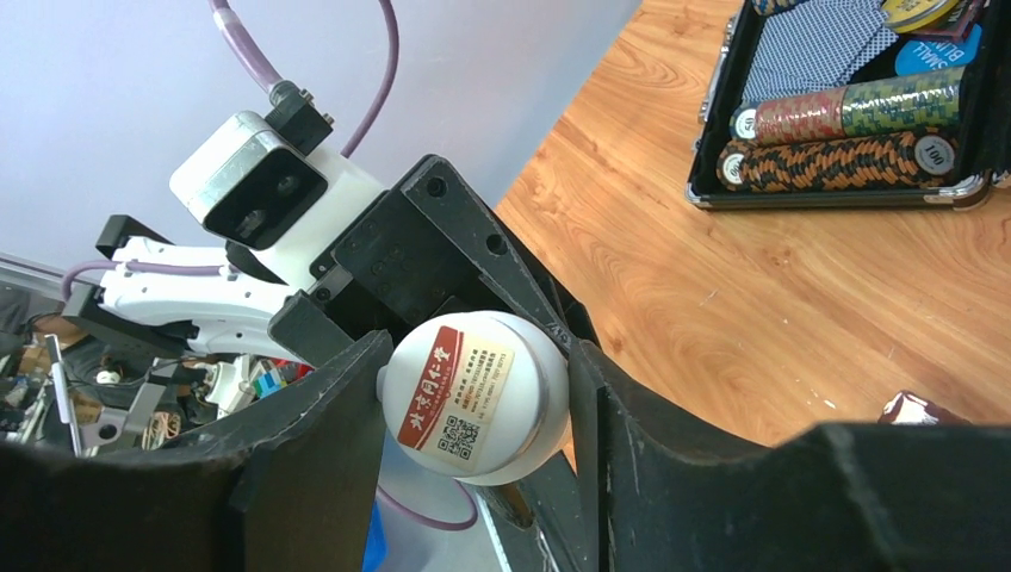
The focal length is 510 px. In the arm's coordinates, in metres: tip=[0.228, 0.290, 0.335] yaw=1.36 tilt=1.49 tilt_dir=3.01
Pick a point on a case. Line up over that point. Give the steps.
Case: pixel (980, 163)
Where the gripper would land: (480, 344)
Gap right in the image ≈ 0.140 m
Gap up in the image ≈ 0.164 m
Image right, in the arm's axes = (cos(yaw), sin(yaw)) = (cos(1.36), sin(1.36)) = (0.209, 0.978)
Image up, in the arm's axes = (-sin(yaw), cos(yaw)) = (-0.978, 0.209)
Move = gap right × image right + gap up × image up = 0.140 × (0.209, 0.978) + 0.164 × (-0.978, 0.209) = (-0.131, 0.171) m
Goal = tip + move = (0.228, 0.290) + (-0.131, 0.171) = (0.097, 0.461) m
Length of the move = √((-0.131)² + 0.171²) = 0.215 m
Lined up to begin with (within 0.02 m)? 0.215 ≥ 0.02, so no
